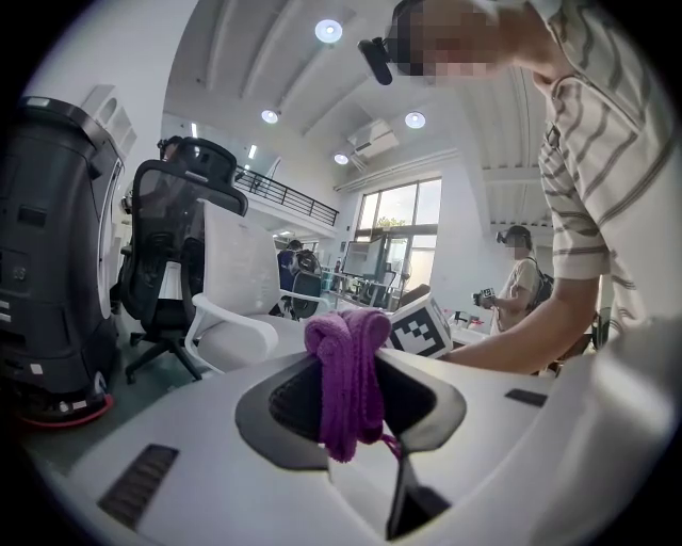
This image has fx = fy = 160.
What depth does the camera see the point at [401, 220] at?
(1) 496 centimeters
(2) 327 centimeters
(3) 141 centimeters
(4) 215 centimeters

1

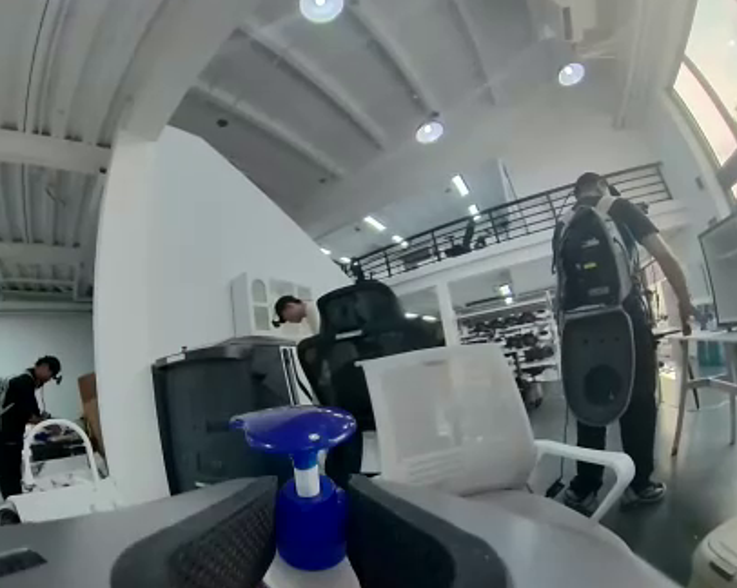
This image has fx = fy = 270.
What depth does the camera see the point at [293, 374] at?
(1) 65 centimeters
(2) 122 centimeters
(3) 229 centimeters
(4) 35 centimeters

2

